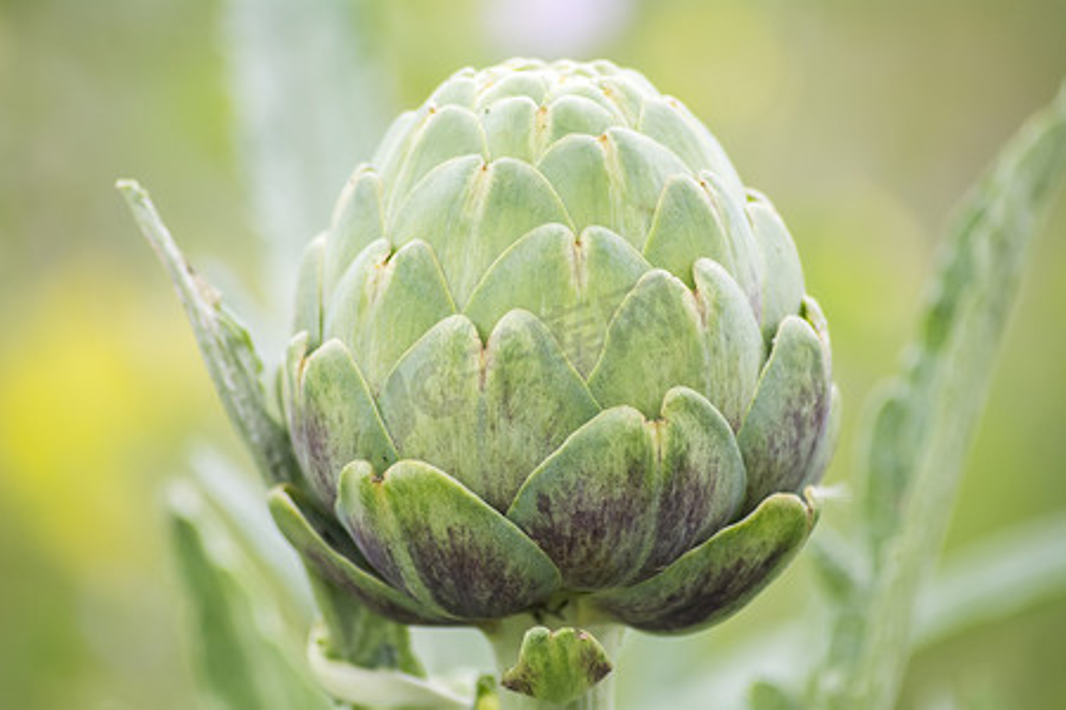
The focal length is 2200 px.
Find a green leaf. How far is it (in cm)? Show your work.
Pixel: (219, 346)
Edges: (131, 181), (290, 479)
Size in pixels = sqrt((290 - 131)**2 + (479 - 181)**2) = 338 px
Real size ~ 5.7 cm
Depth = focal length * real size / size in pixels = 2200 * 5.7 / 338 = 37.1 cm
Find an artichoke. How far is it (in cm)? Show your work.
Pixel: (555, 365)
Edges: (536, 62), (569, 616)
Size in pixels = sqrt((569 - 536)**2 + (616 - 62)**2) = 555 px
Real size ~ 8.8 cm
Depth = focal length * real size / size in pixels = 2200 * 8.8 / 555 = 34.9 cm
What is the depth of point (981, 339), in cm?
41.3
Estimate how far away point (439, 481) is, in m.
0.339
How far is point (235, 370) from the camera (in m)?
0.370
